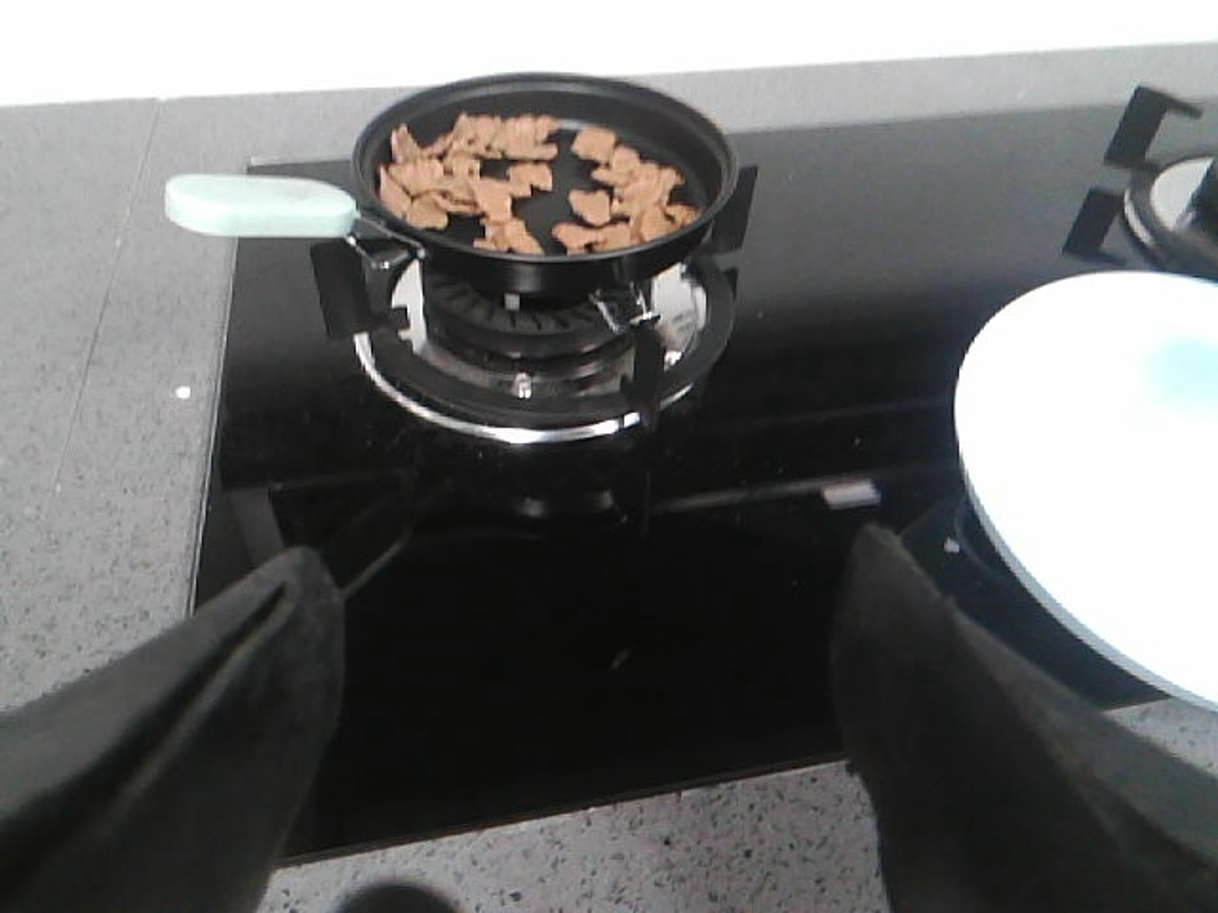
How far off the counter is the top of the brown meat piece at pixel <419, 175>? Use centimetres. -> About 7.7cm.
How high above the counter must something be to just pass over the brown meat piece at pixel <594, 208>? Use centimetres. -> About 7.1cm.
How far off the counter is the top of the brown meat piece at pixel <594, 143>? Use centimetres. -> About 7.1cm.
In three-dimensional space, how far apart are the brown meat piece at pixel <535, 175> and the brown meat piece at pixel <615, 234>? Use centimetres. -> About 6.1cm.
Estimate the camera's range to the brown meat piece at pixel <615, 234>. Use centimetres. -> About 39.4cm.
